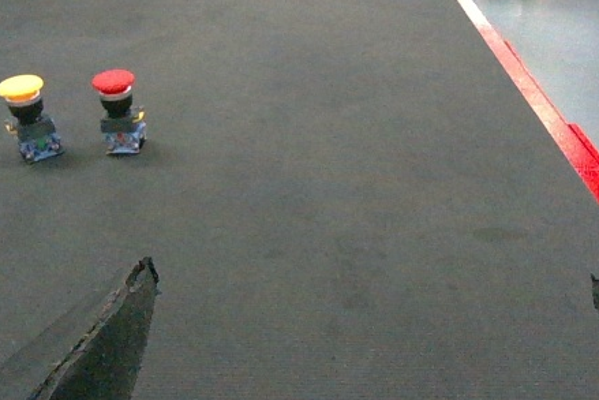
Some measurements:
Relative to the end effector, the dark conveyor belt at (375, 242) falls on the right.
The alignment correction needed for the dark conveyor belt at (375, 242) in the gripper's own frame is 27 mm to the right and 214 mm down.
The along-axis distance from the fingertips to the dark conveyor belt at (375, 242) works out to 268 mm.
